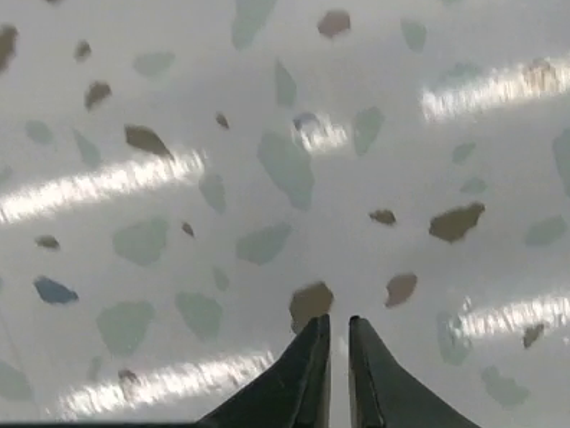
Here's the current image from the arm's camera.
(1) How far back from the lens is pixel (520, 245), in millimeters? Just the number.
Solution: 180
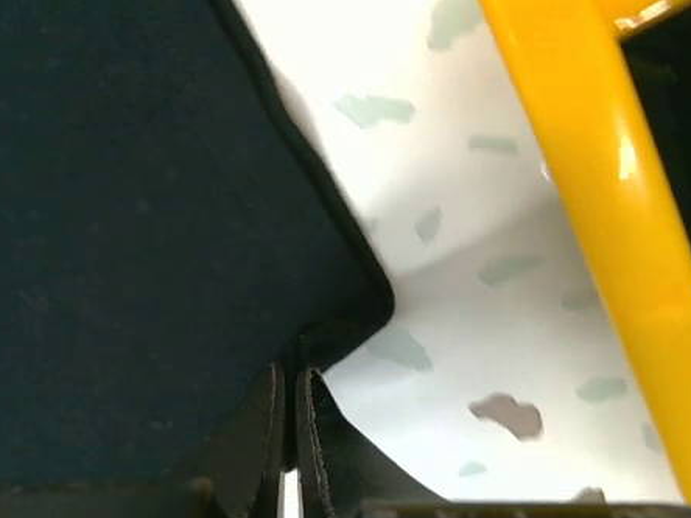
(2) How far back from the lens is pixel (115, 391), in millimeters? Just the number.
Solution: 186
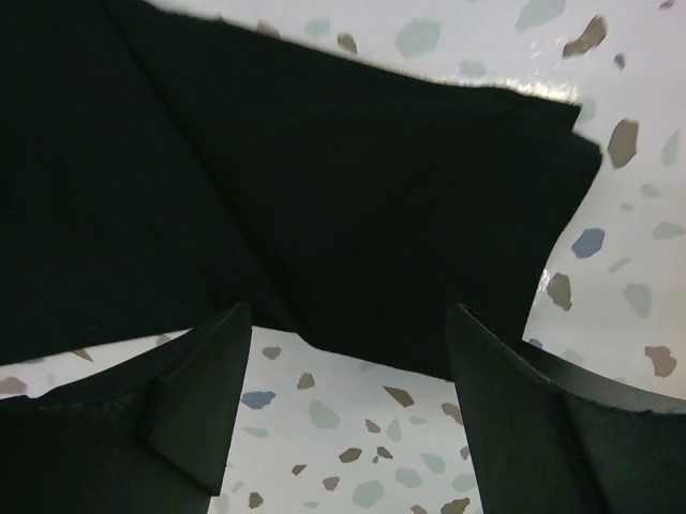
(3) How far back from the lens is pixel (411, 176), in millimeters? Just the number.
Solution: 191
